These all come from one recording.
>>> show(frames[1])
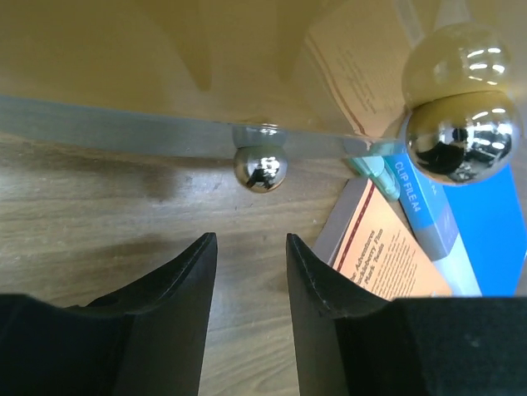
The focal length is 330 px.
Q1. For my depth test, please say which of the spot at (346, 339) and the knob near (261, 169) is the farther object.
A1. That's the knob near (261, 169).

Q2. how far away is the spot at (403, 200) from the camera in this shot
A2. Roughly 29.9 cm from the viewpoint.

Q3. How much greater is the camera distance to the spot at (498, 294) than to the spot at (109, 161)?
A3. 24.8 cm farther.

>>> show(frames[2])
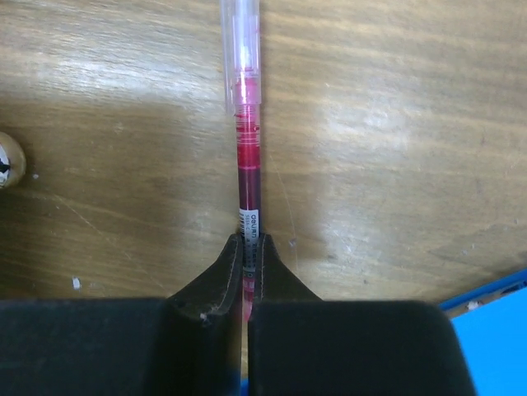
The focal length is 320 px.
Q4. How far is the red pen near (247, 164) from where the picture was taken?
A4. 12.9 cm.

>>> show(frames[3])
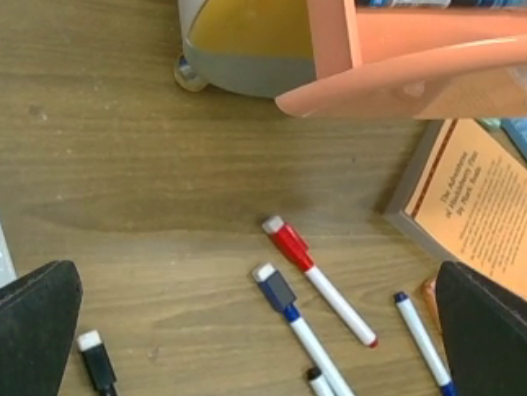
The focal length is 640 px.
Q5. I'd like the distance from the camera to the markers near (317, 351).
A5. I'd estimate 40.6 cm.

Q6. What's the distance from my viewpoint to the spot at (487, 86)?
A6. Approximately 22.6 cm.

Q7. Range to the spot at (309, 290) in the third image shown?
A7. 42.0 cm, roughly.

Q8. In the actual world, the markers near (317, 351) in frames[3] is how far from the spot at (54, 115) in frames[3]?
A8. Roughly 21.4 cm.

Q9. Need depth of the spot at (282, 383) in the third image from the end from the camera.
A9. Depth: 21.9 cm.

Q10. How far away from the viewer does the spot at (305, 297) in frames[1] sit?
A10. The camera is 8.1 cm from the spot at (305, 297) in frames[1].

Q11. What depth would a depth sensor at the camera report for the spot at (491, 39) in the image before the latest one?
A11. Its depth is about 12.3 cm.

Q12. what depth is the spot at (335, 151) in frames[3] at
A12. Roughly 44.8 cm from the viewpoint.

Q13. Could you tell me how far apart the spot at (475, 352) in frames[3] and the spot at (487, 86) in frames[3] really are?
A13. Best guess: 13.2 cm.

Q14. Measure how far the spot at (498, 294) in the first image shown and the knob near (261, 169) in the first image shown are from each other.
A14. Close to 43.0 cm.

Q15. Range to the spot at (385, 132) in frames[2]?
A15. About 13.5 cm.

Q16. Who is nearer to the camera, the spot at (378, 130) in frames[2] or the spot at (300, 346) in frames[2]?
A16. The spot at (300, 346) in frames[2] is in front.

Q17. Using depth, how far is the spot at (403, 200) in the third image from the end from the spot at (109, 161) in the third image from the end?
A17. Estimated: 24.9 cm.

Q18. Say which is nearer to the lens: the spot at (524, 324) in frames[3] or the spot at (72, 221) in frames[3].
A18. Should be the spot at (524, 324) in frames[3].

